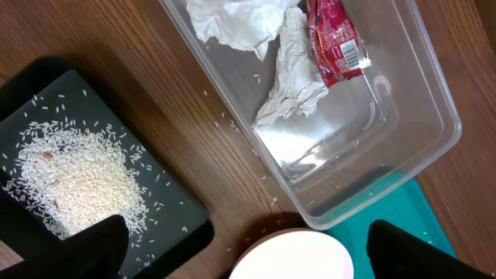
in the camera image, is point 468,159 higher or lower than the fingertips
higher
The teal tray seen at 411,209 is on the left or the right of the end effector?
right
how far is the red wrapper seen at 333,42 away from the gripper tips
about 9.9 inches
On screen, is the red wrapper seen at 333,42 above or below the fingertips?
above
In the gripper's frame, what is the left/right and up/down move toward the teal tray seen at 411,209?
9.8 inches to the right, 7.5 inches down
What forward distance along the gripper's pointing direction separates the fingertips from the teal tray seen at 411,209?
about 8.9 inches
